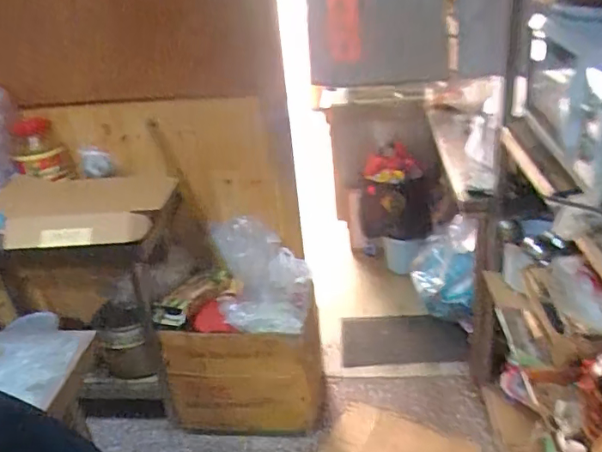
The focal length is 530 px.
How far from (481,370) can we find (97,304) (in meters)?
1.331

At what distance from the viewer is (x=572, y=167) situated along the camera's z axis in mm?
1006

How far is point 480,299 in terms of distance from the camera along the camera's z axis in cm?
180.7

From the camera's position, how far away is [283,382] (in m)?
1.612

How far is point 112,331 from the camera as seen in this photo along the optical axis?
168.4 centimetres

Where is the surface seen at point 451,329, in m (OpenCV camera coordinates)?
(0.560, 0.387, 1.978)

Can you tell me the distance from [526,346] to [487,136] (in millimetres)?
767

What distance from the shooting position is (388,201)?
2468mm

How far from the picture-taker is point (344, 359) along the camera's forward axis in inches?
87.11

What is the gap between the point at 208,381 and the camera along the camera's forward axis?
1.618m

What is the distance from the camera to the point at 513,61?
1.503 meters

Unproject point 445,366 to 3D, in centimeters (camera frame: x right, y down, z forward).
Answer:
(53.9, 52.6, 198.3)

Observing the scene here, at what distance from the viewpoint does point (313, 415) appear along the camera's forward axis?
1670 millimetres

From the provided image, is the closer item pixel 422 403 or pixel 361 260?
pixel 422 403

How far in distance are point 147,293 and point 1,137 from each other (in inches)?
25.23

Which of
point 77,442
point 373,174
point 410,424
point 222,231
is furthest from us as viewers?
point 373,174

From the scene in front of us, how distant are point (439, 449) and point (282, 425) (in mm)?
487

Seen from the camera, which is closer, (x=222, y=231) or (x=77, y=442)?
(x=77, y=442)

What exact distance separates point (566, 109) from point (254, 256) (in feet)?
3.057

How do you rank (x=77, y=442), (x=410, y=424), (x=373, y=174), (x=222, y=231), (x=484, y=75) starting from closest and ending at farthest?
(x=77, y=442)
(x=222, y=231)
(x=410, y=424)
(x=484, y=75)
(x=373, y=174)

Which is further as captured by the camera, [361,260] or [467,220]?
[361,260]

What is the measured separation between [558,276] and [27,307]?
1.752 m

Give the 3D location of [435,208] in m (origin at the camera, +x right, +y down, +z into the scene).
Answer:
(0.592, -0.075, 2.333)
